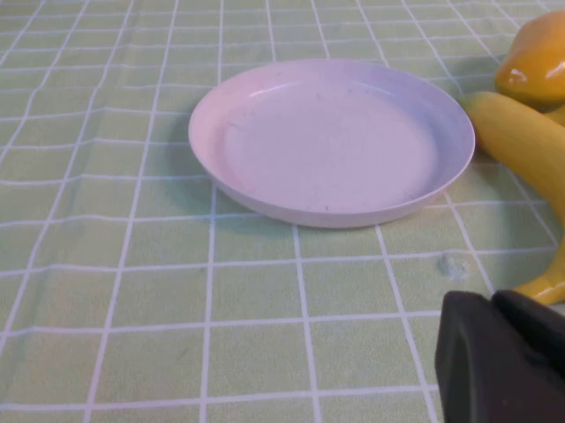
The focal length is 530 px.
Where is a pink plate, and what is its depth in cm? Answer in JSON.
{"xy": [331, 142], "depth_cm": 37.3}
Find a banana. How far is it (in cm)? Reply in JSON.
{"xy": [521, 142], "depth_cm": 32.9}
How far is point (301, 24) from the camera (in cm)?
53.0
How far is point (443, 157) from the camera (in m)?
0.352
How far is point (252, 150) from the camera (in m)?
0.366
